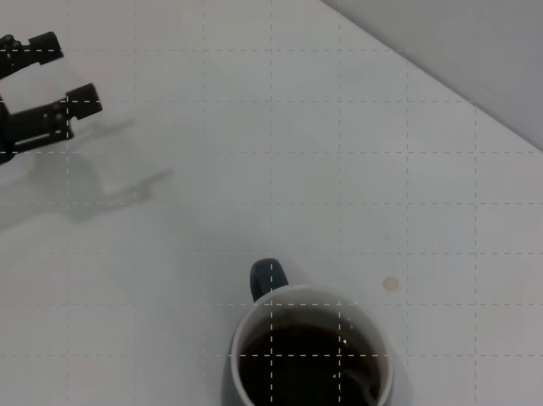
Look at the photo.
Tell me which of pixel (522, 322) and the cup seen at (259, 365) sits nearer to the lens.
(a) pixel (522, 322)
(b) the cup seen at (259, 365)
(b) the cup seen at (259, 365)
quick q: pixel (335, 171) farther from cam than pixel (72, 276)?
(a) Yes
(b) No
(a) Yes
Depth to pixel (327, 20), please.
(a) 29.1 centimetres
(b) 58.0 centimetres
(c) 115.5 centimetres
(b) 58.0 centimetres
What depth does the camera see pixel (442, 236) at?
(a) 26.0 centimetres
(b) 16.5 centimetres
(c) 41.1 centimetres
(c) 41.1 centimetres
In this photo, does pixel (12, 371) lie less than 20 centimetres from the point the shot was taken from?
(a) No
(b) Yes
(a) No
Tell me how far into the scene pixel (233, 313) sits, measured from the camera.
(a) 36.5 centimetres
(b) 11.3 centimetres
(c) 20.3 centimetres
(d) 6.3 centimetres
(a) 36.5 centimetres
